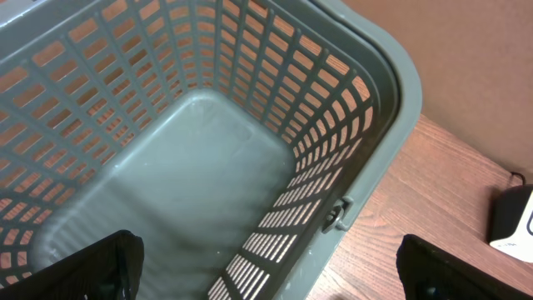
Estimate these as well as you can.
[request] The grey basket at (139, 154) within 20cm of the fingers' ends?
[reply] No
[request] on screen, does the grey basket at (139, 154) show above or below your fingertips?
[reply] Above
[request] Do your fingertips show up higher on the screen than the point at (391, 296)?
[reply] Yes
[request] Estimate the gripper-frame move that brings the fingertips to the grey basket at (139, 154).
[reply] Left: 20.2cm, down: 12.1cm and forward: 30.8cm
